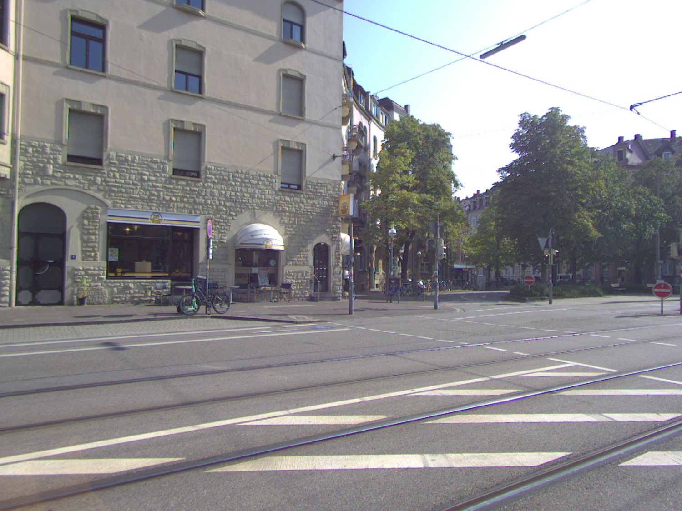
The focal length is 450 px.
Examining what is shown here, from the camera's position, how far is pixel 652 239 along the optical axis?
3937 centimetres

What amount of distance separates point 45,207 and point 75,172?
5.38ft

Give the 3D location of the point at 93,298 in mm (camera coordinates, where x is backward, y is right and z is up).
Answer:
(-16507, -9334, -1534)

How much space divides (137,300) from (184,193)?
4.64m

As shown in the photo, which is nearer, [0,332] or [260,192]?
[0,332]

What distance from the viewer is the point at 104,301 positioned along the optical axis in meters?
16.7

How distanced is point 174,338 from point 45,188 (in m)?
9.73

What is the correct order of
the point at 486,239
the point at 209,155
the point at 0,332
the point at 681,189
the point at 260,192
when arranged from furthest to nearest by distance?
the point at 486,239 > the point at 681,189 > the point at 260,192 > the point at 209,155 > the point at 0,332

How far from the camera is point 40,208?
15834 millimetres

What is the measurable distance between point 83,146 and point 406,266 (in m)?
37.0

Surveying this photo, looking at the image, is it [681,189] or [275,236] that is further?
[681,189]

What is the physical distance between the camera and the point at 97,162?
16733mm

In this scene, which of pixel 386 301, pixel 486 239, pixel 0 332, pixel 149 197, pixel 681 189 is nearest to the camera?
pixel 0 332

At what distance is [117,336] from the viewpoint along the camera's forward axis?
1066 cm

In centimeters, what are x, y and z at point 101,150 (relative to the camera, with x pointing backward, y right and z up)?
(-1684, -919, 386)

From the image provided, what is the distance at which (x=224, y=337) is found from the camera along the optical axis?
10.4 meters

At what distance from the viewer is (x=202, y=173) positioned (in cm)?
1906

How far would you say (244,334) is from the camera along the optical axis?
1078cm

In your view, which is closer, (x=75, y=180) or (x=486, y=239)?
(x=75, y=180)

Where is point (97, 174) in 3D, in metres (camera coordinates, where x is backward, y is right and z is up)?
(-16.73, -9.31, 2.98)

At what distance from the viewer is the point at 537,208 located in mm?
32539

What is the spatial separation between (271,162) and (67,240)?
30.0ft

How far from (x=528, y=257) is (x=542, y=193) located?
4851 millimetres
